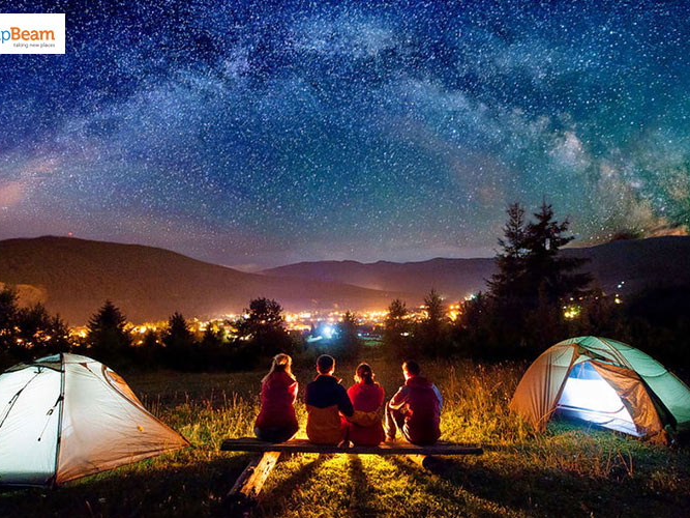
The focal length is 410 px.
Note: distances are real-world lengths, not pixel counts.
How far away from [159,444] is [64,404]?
65.0 inches

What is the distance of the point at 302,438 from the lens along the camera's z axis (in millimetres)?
6827

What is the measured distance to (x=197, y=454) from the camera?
22.5 ft

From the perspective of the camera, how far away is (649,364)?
340 inches

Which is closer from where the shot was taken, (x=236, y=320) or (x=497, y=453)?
(x=497, y=453)

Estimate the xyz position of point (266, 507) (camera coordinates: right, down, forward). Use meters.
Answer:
(-0.99, 3.12, 5.08)

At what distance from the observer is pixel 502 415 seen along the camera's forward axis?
356 inches

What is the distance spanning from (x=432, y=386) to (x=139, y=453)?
494cm

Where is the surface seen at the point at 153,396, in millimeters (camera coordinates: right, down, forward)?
(-6002, 4298, 12540)

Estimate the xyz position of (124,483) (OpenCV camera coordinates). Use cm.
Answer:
(-318, 323, 576)

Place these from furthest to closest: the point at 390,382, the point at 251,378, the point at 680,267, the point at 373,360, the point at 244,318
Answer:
the point at 680,267, the point at 244,318, the point at 373,360, the point at 251,378, the point at 390,382

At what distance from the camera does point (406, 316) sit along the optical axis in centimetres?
2299

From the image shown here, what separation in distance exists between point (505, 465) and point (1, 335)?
26.1 metres

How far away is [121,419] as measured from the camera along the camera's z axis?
262 inches

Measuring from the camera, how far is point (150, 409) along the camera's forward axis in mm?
10242

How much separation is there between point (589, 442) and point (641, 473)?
137cm

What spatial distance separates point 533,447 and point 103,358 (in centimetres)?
2178

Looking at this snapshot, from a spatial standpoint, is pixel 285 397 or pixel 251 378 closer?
pixel 285 397

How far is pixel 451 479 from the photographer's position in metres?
6.00

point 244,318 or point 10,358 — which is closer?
point 10,358

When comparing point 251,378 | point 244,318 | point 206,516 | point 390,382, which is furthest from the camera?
point 244,318

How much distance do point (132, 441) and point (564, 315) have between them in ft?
61.8

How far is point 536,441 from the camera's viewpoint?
769cm
